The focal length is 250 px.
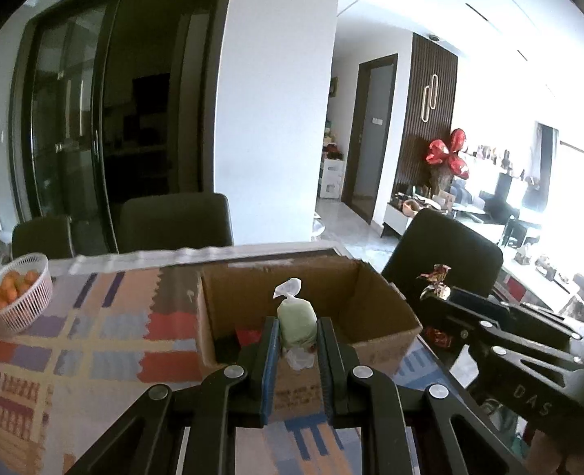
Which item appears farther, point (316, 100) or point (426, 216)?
point (316, 100)

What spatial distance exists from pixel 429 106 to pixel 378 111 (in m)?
0.97

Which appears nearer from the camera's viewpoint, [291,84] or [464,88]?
[291,84]

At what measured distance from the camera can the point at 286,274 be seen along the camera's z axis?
330 millimetres

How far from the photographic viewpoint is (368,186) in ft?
10.93

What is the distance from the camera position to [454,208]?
2.54m

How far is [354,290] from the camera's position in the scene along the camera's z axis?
376 mm

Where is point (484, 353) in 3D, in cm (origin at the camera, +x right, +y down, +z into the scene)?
(8.5, 4.9, 7.7)

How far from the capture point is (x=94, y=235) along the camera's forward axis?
134.9cm

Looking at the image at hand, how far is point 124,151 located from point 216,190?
1.35 meters

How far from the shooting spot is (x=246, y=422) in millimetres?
61

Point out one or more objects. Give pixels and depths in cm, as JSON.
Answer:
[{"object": "pale green twist-wrapped candy", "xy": [296, 321], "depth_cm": 11.8}]

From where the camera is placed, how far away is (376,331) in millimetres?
319

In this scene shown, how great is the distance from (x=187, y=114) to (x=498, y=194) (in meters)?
3.88

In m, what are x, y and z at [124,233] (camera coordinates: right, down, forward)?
(-0.528, -0.024, 0.665)

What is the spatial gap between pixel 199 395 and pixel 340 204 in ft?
11.91

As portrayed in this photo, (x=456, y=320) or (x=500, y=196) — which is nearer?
(x=456, y=320)

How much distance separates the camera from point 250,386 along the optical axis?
0.233 ft
